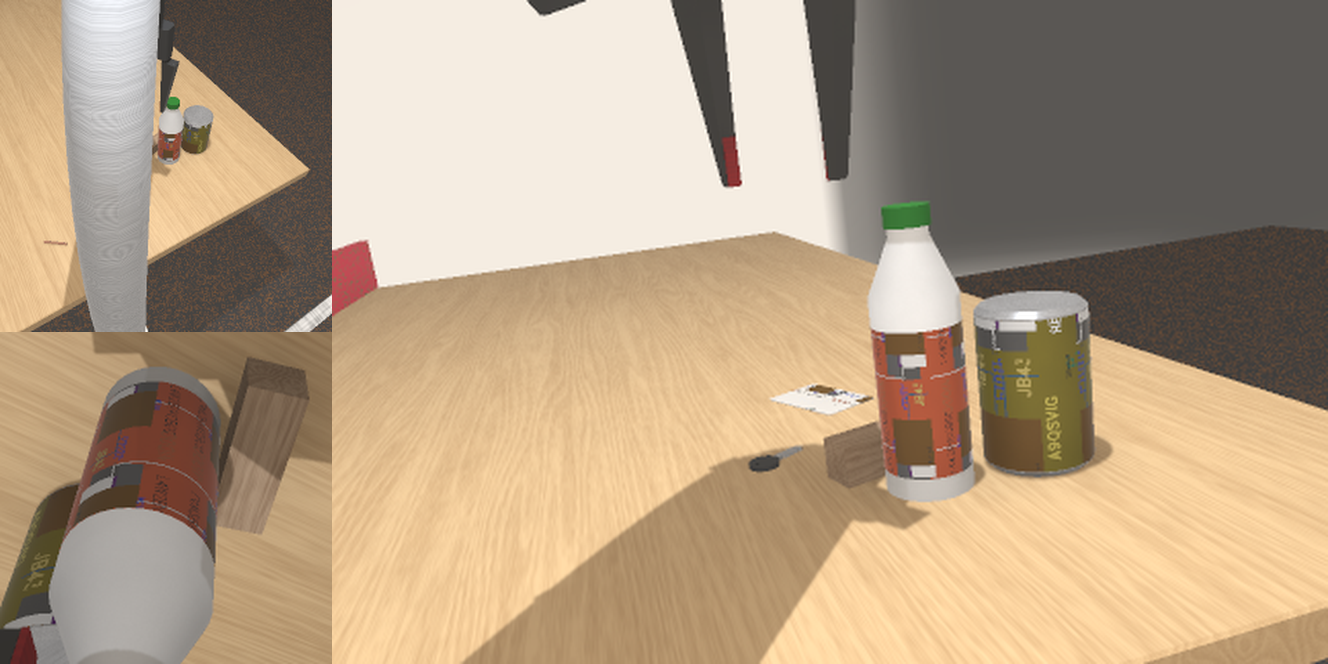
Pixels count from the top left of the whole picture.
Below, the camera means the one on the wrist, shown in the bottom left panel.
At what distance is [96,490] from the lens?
10.42 inches

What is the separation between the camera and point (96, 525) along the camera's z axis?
9.64 inches

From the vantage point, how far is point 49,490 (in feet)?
1.263

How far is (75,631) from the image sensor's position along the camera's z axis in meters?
0.226

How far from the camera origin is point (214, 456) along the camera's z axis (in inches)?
12.15

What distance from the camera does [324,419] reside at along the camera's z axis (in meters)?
0.345

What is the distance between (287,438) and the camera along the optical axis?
32.0 cm
